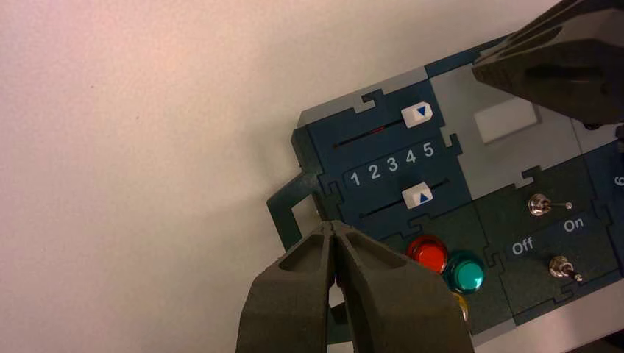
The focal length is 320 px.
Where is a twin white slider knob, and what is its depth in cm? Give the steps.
Position in the image: (417, 197)
Edges: (404, 201), (430, 189)
Span in pixels = √((430 − 404)² + (201 − 189)²) = 29 px
Actual span ≈ 2.0 cm
Distance = focal length × actual span / span in pixels = 320 × 2.0 / 29 = 22.1 cm
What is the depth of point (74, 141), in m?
0.30
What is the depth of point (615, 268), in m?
0.26
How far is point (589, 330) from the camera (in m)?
0.35
